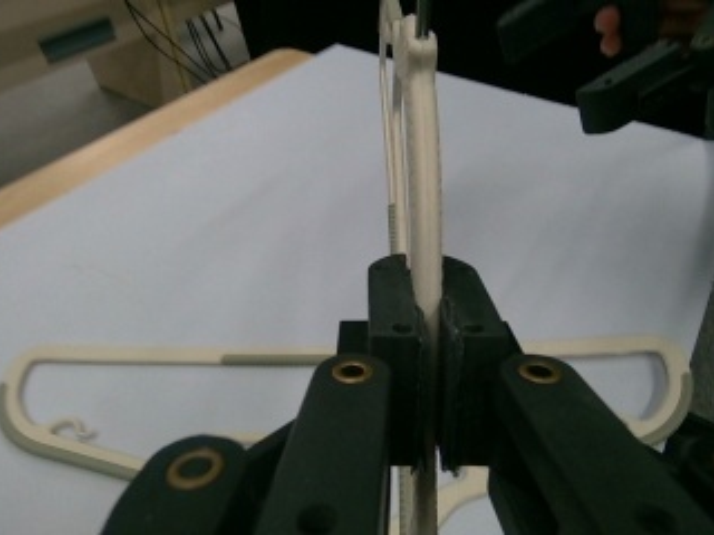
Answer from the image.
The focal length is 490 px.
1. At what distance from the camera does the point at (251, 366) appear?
Close to 0.307 m.
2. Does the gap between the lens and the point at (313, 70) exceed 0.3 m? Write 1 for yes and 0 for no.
1
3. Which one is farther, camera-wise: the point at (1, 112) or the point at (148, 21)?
The point at (1, 112), I'd say.
